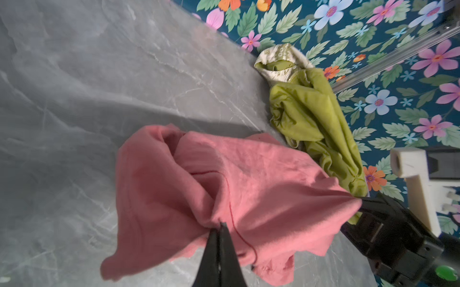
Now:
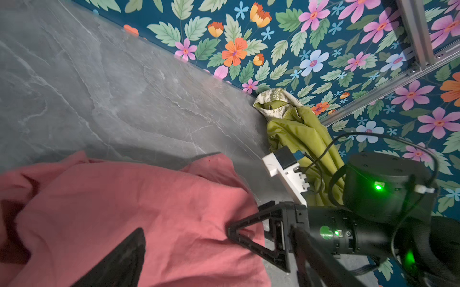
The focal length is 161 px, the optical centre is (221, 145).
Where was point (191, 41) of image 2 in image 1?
out of view
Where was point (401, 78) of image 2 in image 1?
[430, 37]
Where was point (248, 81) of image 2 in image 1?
[248, 35]
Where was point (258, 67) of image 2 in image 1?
[262, 13]
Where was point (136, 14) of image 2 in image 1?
out of view
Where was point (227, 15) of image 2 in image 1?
out of view
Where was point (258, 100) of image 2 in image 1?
[260, 59]
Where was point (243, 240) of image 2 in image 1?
moved
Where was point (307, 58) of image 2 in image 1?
[326, 3]
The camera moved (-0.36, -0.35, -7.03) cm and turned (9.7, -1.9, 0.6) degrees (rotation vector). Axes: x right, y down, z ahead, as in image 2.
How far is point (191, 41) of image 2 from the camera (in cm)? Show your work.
Same point in image 1: out of view, so can't triangulate
Depth by eye ≈ 42.5 cm
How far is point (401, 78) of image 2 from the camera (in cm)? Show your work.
Same point in image 1: (430, 37)
Lens distortion: small, but non-square pixels can throw off triangulation
Depth by eye ≈ 59.6 cm
